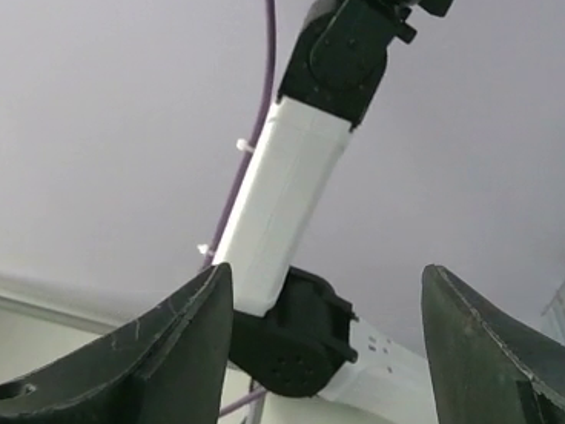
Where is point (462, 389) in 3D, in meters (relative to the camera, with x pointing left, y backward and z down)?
(-0.030, -0.098, 0.029)

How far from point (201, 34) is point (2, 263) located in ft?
1.588

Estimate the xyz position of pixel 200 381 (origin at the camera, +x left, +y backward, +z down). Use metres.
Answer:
(0.015, -0.111, 0.031)

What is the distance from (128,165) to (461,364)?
0.737 m

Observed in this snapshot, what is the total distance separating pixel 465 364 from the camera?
95mm

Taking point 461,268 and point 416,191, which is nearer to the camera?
point 416,191

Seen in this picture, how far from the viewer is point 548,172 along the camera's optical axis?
0.713 m

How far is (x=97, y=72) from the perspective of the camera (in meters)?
0.731

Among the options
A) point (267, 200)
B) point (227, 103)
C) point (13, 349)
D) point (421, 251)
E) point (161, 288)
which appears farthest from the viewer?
point (13, 349)

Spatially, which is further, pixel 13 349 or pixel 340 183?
pixel 13 349

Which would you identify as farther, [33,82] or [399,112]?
[33,82]

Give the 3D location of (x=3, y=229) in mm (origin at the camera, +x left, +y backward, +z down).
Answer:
(392, -884, 25)

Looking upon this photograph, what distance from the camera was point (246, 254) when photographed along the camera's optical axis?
0.431 meters

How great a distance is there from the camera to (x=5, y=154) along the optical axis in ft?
2.669

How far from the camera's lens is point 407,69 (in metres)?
0.671

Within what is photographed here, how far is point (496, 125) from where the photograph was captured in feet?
2.267

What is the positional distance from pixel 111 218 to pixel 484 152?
0.501 metres

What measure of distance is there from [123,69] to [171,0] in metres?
0.105

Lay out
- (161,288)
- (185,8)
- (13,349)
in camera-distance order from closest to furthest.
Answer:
(185,8), (161,288), (13,349)

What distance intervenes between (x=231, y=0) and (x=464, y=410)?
62.7cm

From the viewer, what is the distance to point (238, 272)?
0.439 meters

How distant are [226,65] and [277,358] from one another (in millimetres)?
368

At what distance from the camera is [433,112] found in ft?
2.278
